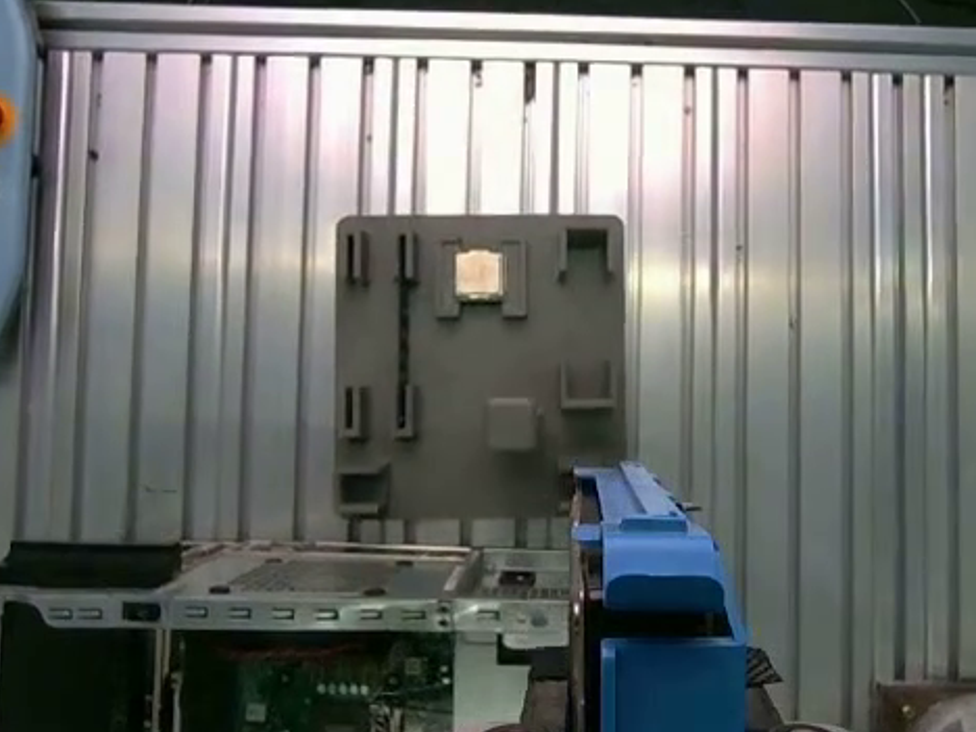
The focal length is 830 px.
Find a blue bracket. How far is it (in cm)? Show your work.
Pixel: (670, 691)
Edges: (602, 652), (745, 639)
Apparent size = √((745 − 602)² + (652 − 639)²) = 144 px
Actual size ≈ 2.1 cm
Distance = focal length × actual size ÷ apparent size = 830 × 2.1 ÷ 144 = 12.1 cm
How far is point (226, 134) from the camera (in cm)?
60.6
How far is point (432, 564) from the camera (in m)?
0.521
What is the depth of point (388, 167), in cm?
60.9
